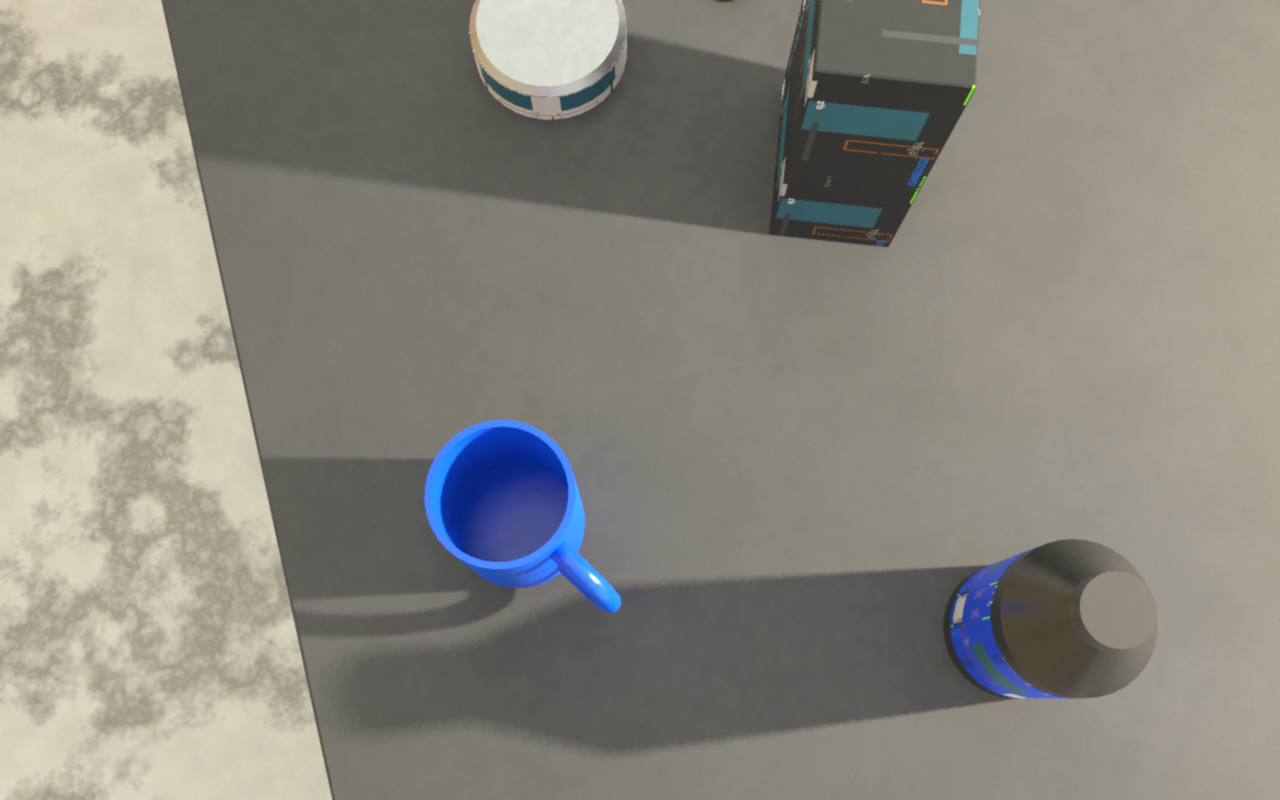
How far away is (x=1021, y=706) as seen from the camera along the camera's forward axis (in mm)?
607

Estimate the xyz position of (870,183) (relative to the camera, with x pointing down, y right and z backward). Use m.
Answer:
(-0.104, 0.111, -0.588)

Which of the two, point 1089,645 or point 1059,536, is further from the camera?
point 1059,536

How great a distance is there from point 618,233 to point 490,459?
14.8 centimetres

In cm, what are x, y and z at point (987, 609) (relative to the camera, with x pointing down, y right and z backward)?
(9.2, 15.3, -53.9)

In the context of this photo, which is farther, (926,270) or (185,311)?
(185,311)

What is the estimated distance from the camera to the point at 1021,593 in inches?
20.20

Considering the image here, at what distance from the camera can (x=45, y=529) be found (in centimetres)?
132.6

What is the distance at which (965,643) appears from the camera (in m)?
0.578

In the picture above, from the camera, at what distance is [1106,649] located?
0.481 meters

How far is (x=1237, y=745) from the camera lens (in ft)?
1.978

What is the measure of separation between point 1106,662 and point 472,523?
306mm

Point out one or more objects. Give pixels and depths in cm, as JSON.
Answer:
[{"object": "bottle", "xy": [1052, 623], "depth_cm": 49.8}, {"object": "can", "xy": [549, 53], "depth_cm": 65.4}]

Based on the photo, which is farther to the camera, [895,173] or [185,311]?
[185,311]

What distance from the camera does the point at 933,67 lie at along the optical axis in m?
0.493

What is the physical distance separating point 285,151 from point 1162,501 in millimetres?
505

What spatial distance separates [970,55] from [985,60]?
0.701ft

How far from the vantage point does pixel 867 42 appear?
1.625ft
